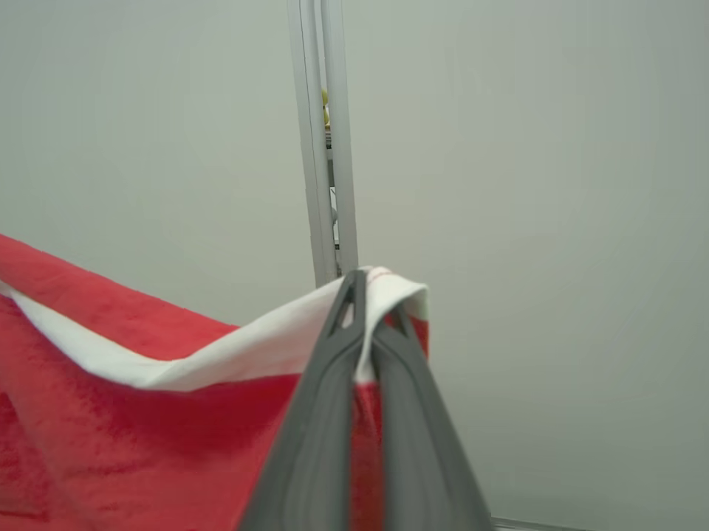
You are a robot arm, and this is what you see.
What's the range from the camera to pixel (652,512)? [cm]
59.3 cm.

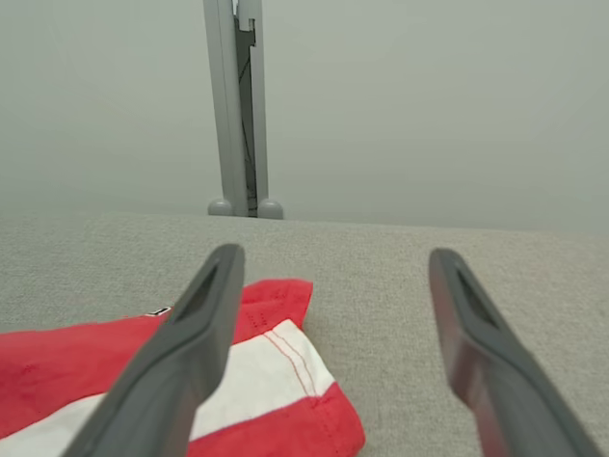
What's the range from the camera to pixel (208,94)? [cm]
68.0 cm.

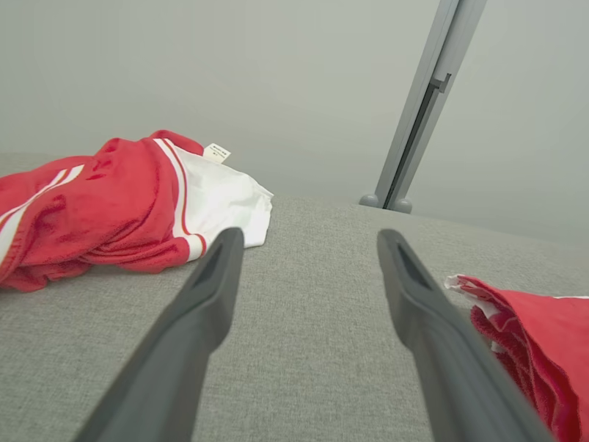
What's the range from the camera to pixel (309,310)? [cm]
27.6 cm.

